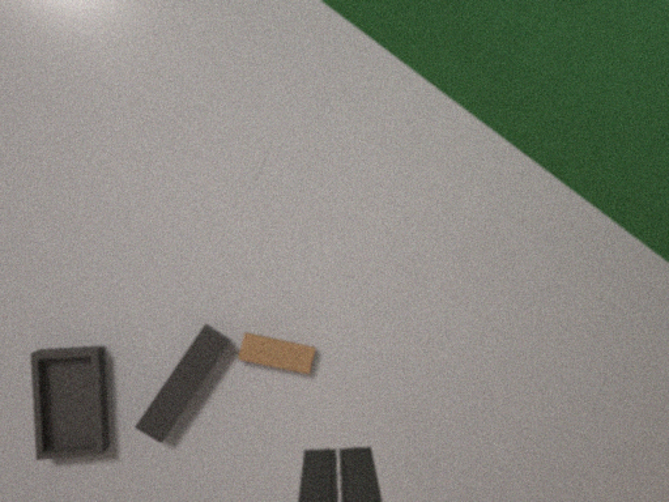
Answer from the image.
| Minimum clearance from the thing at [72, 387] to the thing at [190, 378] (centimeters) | 2.3 |
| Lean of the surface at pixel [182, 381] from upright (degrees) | 90 |
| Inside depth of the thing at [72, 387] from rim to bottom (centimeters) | 0.8 |
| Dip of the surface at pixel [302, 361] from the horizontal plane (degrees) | 0 |
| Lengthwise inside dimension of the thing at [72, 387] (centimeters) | 7.0 |
